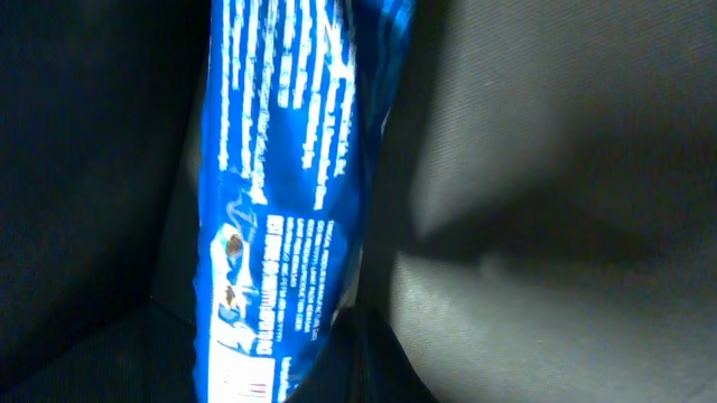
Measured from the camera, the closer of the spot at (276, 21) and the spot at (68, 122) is the spot at (276, 21).
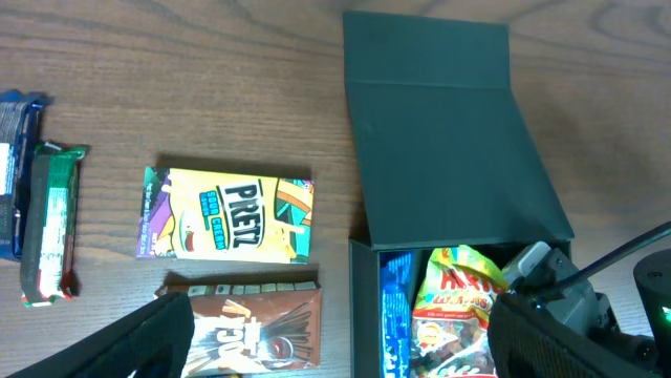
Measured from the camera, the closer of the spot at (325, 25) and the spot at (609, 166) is the spot at (325, 25).
